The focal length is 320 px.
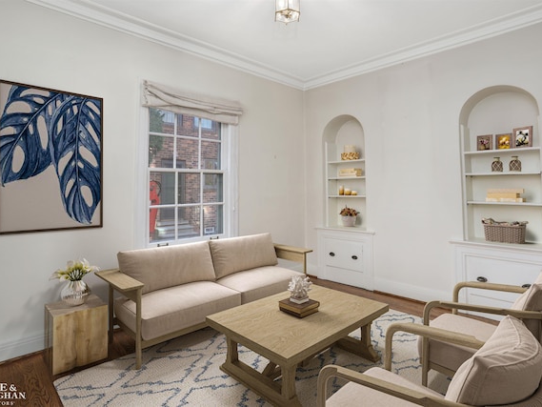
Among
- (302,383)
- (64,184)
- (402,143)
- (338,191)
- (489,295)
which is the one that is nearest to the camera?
(302,383)

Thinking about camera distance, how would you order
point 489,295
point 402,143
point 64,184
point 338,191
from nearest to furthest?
point 64,184 < point 489,295 < point 402,143 < point 338,191

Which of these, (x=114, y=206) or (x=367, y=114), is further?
(x=367, y=114)

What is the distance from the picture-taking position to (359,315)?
2.25 m

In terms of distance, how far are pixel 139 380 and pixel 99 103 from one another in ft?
7.62

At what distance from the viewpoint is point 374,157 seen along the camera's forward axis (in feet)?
13.6

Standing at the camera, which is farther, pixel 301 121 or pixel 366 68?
pixel 301 121

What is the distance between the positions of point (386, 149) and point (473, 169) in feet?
3.22

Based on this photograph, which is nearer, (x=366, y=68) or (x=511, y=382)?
(x=511, y=382)

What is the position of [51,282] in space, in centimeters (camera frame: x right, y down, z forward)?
(-182, 66, 266)

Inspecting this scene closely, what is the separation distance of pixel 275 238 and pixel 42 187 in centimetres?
274

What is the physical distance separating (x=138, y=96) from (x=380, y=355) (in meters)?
3.16

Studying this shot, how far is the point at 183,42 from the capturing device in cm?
345

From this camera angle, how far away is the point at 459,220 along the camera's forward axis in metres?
3.44

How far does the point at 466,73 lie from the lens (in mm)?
3393

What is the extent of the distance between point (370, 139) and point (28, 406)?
13.4 ft

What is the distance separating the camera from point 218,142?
3.91m

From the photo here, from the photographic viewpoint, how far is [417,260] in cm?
378

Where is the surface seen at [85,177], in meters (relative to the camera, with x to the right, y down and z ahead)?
(-1.63, -0.23, 2.82)

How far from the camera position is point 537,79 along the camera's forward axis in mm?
2979

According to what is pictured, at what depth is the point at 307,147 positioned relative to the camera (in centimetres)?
488

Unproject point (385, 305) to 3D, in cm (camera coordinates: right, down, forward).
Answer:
(88, 78, 246)

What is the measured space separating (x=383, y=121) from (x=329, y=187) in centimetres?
119
